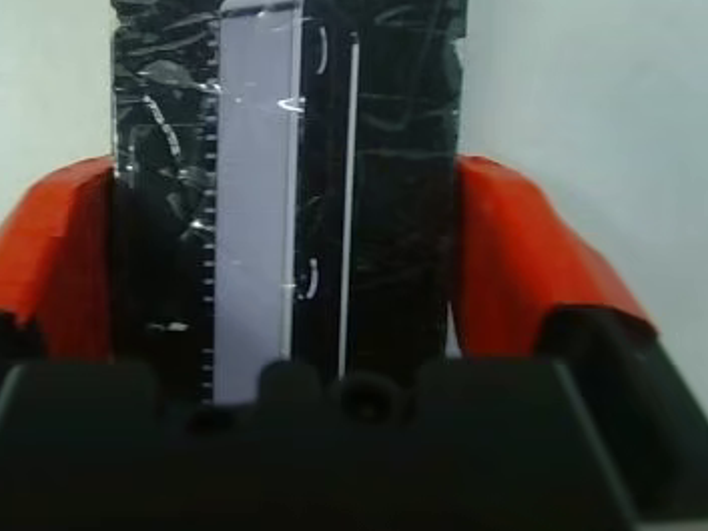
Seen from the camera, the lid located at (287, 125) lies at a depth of 10 centimetres.
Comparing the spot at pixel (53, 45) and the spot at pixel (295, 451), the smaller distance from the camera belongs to the spot at pixel (295, 451).
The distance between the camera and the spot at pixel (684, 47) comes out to 14 centimetres.
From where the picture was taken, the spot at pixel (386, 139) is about 10 centimetres away.
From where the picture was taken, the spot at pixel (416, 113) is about 10 centimetres away.
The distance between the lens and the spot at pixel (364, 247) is 11 centimetres.
